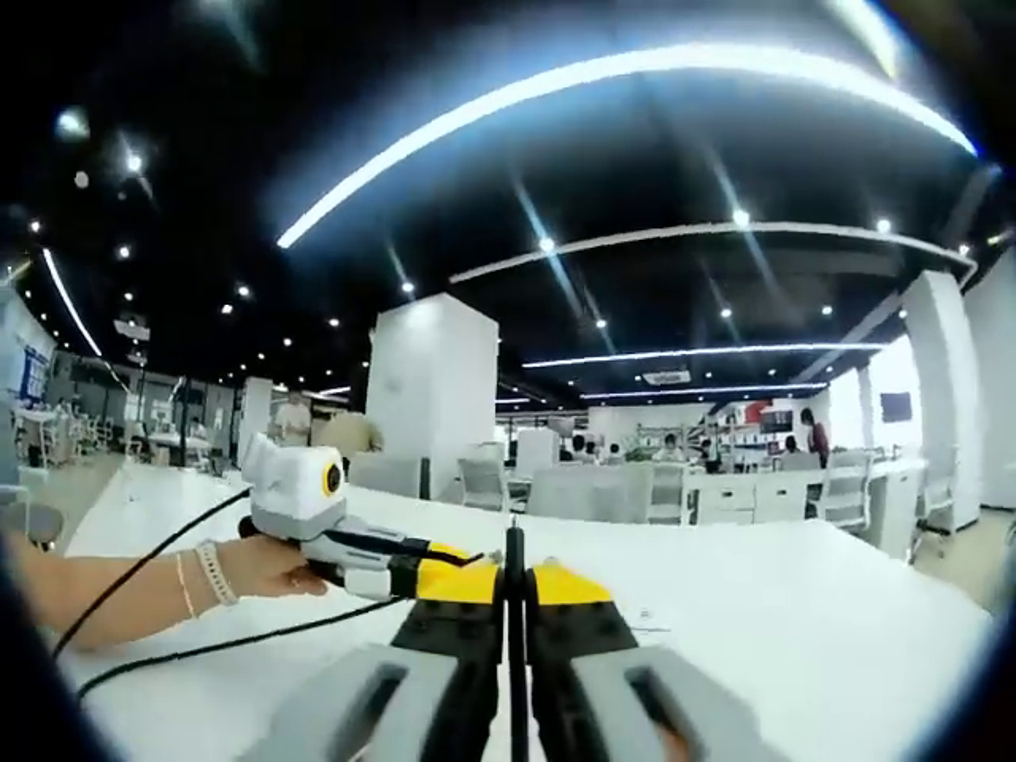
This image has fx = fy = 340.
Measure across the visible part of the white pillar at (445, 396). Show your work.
Physical size ≈ 143.3 cm
Endpoints: (368, 393), (494, 399)
Size in pixels = √((494 - 368)² + (399 - 393)²) = 126 px
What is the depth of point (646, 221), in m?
2.504
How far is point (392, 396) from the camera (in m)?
3.271
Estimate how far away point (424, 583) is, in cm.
20.4
